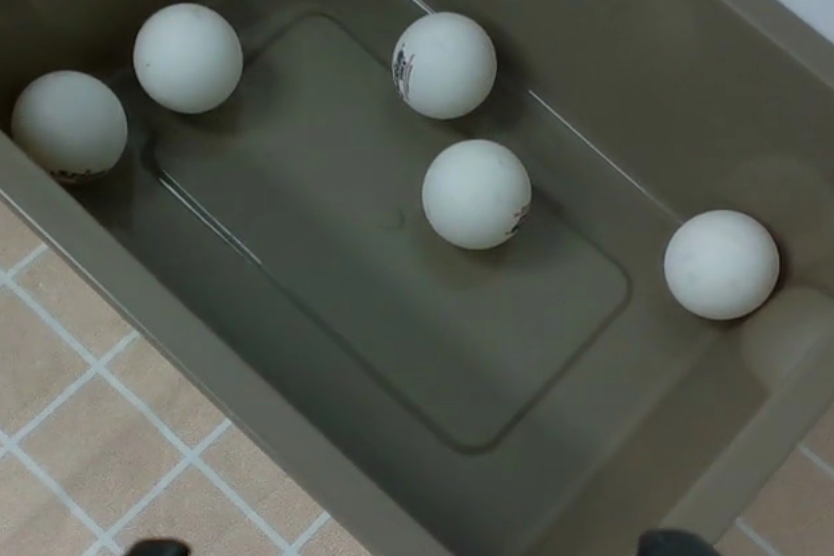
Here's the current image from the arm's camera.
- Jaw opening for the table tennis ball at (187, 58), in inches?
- About 1.6 inches, judging by the image.
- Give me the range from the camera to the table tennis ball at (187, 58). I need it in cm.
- I'd estimate 44.9 centimeters.
